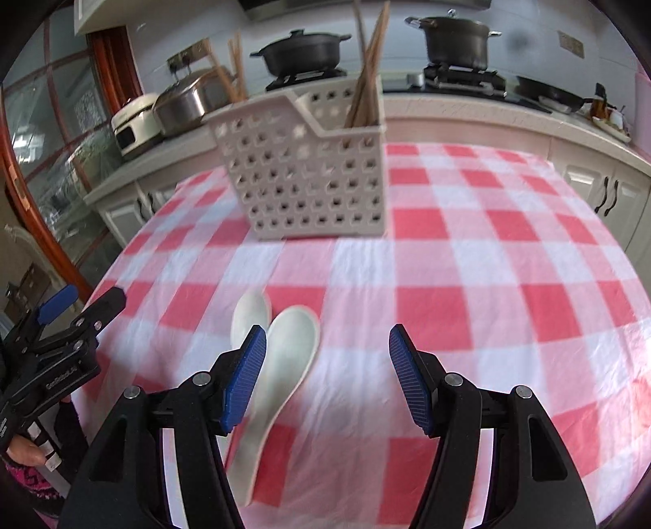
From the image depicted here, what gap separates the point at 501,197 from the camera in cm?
26.1

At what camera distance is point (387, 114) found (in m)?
0.385

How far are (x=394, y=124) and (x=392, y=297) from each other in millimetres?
372

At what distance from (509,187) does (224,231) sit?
1.316 ft

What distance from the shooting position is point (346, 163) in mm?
189

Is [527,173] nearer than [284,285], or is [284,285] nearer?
[284,285]

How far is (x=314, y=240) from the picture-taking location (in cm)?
25.6

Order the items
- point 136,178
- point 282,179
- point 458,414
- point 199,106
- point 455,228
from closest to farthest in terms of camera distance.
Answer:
point 458,414, point 282,179, point 455,228, point 136,178, point 199,106

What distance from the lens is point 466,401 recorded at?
2.42 inches

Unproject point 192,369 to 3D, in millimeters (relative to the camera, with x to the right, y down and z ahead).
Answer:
(-110, 82, 171)

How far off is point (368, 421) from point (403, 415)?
22 mm

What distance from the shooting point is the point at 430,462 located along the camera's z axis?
10.2 cm

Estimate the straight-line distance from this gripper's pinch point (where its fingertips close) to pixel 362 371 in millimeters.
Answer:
44

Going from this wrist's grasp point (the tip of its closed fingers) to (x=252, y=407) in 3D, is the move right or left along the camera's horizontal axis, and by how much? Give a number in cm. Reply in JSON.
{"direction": "left", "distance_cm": 5.0}

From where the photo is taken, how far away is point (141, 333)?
20.7 cm

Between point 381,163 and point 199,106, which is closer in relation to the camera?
point 381,163

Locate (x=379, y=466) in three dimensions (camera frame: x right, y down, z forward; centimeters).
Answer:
(2.9, 11.1, 10.7)

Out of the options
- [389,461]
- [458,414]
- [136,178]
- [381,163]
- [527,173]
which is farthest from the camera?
[136,178]

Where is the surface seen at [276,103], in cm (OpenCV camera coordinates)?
(-3.8, -12.5, 15.7)

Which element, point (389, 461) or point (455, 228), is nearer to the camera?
point (389, 461)

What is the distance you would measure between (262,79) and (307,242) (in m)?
0.995

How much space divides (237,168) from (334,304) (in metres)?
0.149

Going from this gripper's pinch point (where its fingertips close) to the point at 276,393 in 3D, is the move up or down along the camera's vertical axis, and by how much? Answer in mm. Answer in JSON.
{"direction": "down", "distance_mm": 45}

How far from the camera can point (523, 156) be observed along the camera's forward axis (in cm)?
35.1

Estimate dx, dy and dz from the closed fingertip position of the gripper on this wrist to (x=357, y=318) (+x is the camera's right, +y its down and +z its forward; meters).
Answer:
(0.021, 0.000, 0.053)

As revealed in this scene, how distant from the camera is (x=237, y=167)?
0.208 metres

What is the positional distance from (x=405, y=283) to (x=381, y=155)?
10.4 centimetres
